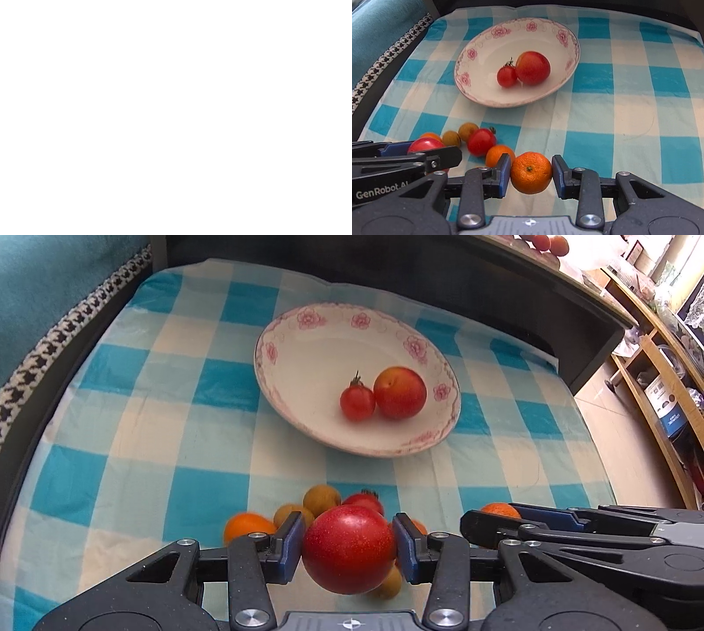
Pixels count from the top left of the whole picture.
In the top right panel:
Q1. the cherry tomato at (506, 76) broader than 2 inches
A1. no

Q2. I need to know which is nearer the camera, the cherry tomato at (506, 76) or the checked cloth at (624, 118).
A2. the checked cloth

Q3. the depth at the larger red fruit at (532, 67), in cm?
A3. approximately 25.2 centimeters

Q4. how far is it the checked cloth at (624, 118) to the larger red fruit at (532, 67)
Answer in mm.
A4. approximately 130 millimeters

